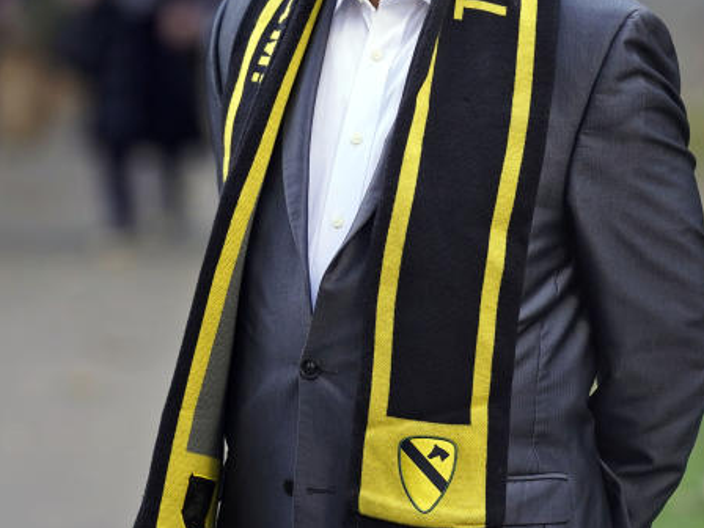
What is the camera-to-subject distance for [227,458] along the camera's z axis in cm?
665

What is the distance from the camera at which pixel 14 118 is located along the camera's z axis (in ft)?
107

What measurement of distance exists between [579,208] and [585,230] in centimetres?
3

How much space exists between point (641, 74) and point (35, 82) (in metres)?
28.5

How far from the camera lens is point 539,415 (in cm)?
620

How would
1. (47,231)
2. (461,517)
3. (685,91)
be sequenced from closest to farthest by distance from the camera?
(461,517)
(47,231)
(685,91)

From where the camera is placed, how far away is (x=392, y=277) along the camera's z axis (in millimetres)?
6089

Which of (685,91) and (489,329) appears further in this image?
(685,91)

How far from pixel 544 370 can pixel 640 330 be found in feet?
0.50

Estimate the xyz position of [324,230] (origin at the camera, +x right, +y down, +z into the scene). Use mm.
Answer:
(-38, -46, 6317)

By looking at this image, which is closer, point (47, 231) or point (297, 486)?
point (297, 486)

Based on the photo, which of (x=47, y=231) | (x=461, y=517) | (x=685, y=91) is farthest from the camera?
(x=685, y=91)

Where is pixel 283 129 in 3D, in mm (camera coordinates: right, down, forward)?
(-95, -186, 6423)

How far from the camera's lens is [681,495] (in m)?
14.4

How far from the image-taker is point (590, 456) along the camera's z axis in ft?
21.0

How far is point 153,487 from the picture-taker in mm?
6505

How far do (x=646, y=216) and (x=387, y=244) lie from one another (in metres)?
0.35

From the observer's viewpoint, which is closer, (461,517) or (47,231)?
(461,517)

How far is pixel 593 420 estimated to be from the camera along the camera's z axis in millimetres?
6459

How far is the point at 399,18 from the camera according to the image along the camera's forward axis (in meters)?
6.40

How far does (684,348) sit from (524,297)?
0.28 metres

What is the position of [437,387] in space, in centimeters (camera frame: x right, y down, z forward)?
(11, 16, 608)

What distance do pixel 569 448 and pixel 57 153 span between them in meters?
24.3
